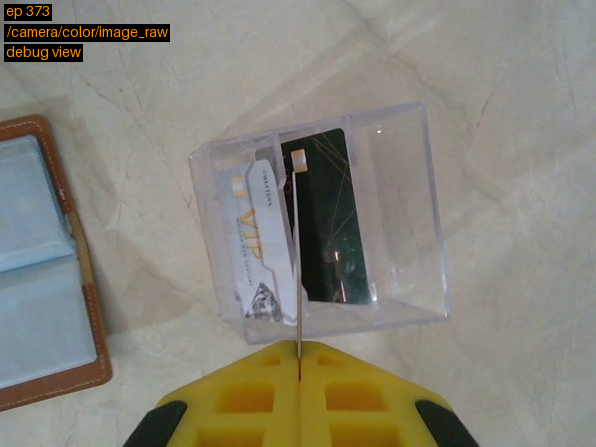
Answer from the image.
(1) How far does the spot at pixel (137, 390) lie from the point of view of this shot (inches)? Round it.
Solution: 9
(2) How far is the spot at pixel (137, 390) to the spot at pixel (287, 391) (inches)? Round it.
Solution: 8
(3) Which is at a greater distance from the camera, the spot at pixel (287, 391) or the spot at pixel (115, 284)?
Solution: spot at pixel (115, 284)
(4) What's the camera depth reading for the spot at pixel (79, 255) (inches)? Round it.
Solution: 8
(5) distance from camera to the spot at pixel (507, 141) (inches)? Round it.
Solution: 9
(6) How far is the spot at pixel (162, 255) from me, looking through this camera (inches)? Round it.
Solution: 9
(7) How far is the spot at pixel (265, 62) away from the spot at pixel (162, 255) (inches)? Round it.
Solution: 5
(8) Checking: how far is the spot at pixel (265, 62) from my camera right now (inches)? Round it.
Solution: 8
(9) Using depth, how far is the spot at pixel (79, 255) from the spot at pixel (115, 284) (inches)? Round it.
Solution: 1
